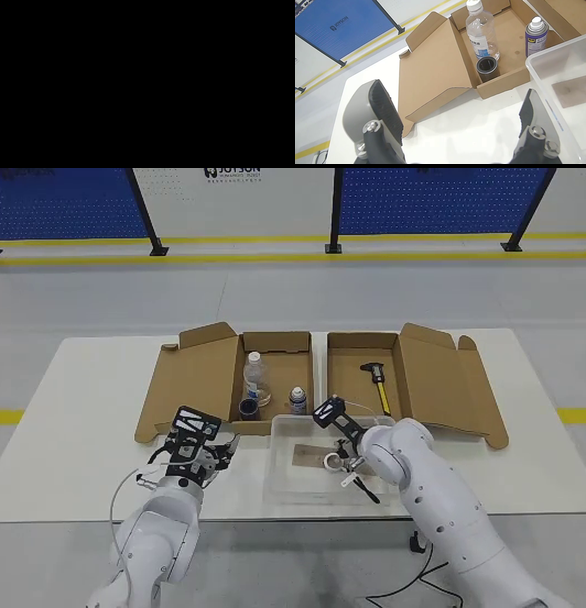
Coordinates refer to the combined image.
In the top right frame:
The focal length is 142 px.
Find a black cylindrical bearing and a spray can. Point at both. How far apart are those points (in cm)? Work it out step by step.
Black cylindrical bearing: at (488, 68), depth ≈ 34.7 cm
Spray can: at (535, 35), depth ≈ 29.2 cm
Offset across the image ≈ 10.7 cm
Depth offset = 34.7 - 29.2 = 5.5 cm
Straight-line distance = sqrt(offset across the image^2 + depth offset^2) = sqrt(10.7^2 + 5.5^2) = 12.0 cm
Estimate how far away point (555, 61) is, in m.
0.286
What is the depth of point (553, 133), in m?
0.085
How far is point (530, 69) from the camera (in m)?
0.256
